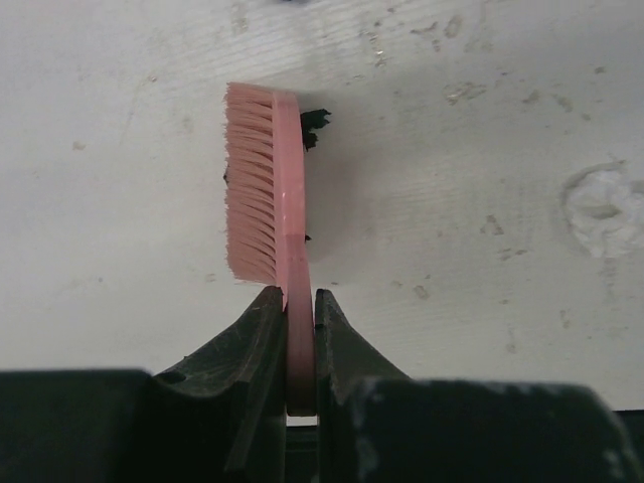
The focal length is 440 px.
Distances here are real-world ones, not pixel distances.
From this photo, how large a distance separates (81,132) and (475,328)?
28.5 cm

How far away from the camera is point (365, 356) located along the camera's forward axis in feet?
0.28

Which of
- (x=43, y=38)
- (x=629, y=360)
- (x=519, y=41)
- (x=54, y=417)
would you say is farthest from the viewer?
(x=629, y=360)

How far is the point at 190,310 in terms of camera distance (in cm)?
31.6

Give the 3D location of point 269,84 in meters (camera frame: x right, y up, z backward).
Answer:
(-0.030, 0.089, -0.246)

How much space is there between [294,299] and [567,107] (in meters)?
0.19

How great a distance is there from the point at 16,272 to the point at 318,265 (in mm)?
237

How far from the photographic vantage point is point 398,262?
0.906ft

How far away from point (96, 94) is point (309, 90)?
0.436 ft

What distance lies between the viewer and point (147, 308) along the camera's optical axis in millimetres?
322

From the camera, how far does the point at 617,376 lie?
0.28 metres

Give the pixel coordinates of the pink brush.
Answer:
(262, 181)

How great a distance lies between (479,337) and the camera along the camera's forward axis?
288 mm

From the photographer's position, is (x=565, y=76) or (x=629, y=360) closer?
(x=565, y=76)

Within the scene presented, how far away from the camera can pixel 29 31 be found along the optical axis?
0.837ft

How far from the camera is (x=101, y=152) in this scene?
0.913ft

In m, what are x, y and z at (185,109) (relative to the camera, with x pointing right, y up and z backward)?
(-0.081, 0.079, -0.259)

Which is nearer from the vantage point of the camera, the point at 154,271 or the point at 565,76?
the point at 565,76
